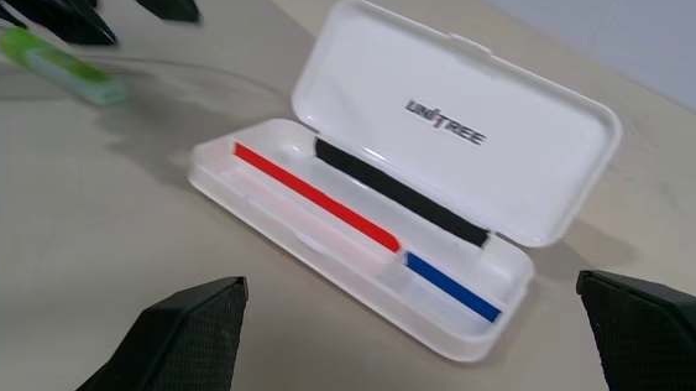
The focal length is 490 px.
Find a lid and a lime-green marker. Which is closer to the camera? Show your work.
Lid: at (498, 142), depth ≈ 27.6 cm
Lime-green marker: at (20, 46), depth ≈ 33.8 cm
Depths: 27.6 < 33.8
Closer to the camera: lid
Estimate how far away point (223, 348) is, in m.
0.087
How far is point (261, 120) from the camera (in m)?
0.360
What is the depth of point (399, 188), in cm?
29.8
